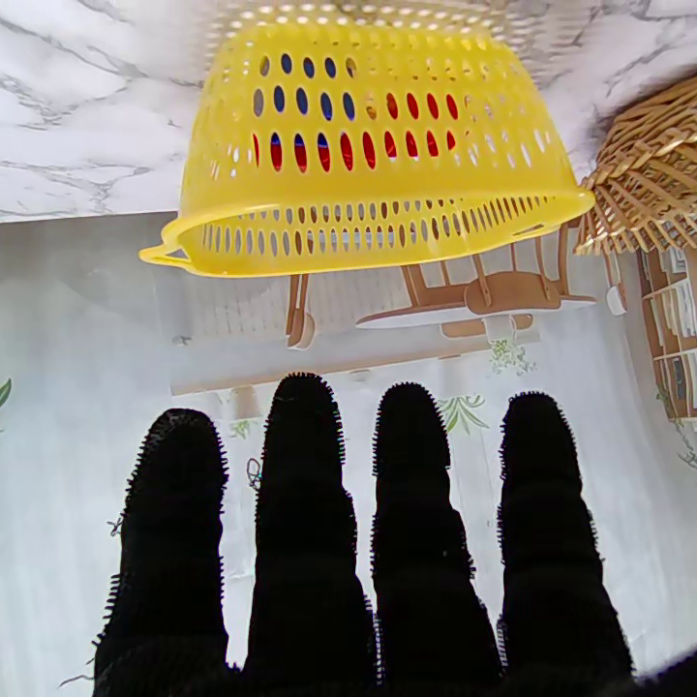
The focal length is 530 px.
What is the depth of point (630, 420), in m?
0.861
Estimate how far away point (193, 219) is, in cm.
15.7
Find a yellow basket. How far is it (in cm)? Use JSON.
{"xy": [377, 158], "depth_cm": 16.2}
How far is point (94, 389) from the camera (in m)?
0.581
